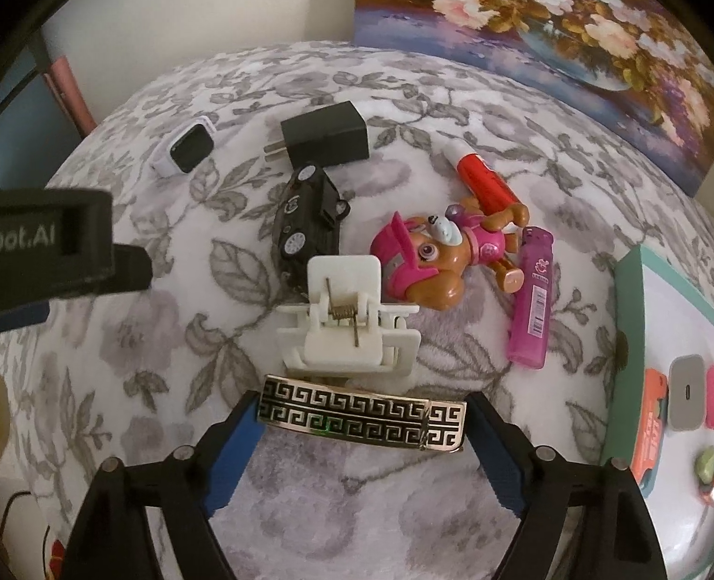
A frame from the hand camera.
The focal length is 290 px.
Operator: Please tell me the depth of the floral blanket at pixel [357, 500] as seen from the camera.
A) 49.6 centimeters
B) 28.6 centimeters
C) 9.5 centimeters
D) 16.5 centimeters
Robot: C)
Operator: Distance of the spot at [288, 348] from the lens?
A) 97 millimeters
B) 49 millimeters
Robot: A)
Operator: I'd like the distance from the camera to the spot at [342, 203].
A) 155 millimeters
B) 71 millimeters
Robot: A)
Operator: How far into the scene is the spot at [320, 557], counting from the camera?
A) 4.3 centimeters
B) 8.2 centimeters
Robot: B)
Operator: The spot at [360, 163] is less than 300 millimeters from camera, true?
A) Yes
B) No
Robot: A)
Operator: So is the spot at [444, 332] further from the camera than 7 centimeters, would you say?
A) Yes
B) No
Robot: A)
